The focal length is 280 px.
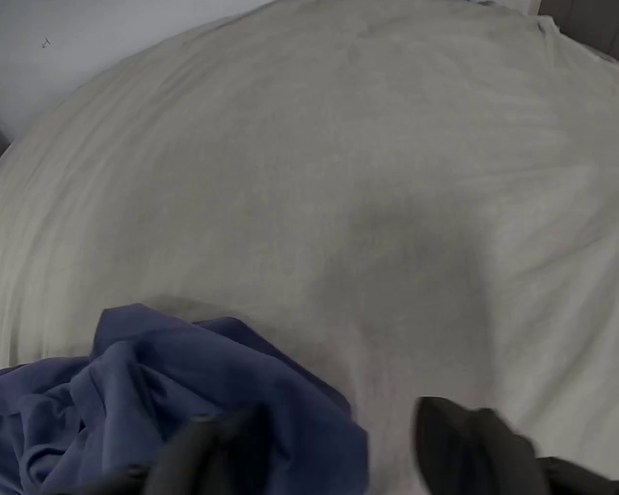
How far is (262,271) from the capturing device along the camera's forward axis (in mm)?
157

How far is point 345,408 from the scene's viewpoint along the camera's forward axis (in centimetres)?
11.4

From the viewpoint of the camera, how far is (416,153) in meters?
0.18

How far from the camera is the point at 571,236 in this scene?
125 millimetres

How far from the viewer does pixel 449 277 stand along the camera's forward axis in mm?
134

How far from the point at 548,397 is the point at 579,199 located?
144mm

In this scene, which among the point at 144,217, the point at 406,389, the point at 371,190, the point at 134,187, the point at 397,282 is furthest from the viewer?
the point at 134,187

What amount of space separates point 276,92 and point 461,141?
0.17 metres

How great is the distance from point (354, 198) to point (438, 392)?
0.393 ft

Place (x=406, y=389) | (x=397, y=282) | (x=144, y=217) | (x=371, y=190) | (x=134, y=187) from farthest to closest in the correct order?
1. (x=134, y=187)
2. (x=144, y=217)
3. (x=371, y=190)
4. (x=397, y=282)
5. (x=406, y=389)

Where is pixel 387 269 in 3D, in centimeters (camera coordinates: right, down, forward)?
(4.1, 1.1, 14.3)

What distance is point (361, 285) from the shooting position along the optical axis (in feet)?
0.47

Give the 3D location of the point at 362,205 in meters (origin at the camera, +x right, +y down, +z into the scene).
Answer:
(0.031, -0.026, 0.164)

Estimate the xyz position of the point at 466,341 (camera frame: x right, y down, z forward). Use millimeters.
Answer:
(78, 46, 117)

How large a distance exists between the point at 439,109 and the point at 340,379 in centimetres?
21.7

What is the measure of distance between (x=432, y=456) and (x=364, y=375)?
5.3 centimetres

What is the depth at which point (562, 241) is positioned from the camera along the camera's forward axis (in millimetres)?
125

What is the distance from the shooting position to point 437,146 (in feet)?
0.58

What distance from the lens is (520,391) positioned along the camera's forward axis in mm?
98

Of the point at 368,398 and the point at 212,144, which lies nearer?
the point at 368,398

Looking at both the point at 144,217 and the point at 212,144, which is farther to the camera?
the point at 212,144

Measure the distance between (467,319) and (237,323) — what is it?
120 mm
